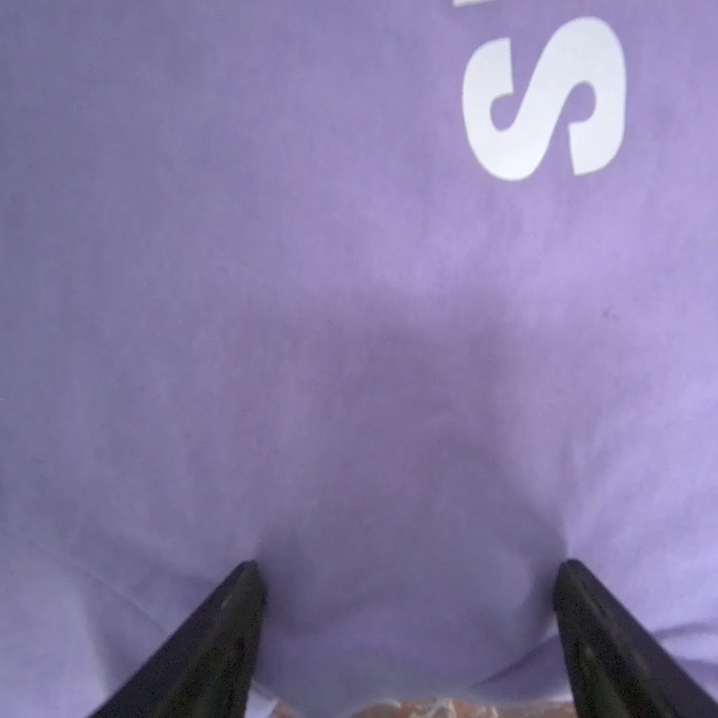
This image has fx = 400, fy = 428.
If the end effector should aim straight at the lavender cloth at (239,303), what in-plane move is needed?
Answer: Left: 1.4in, then up: 2.3in.
I'd like the distance from the camera to the lavender cloth.
Answer: Approximately 3.4in.
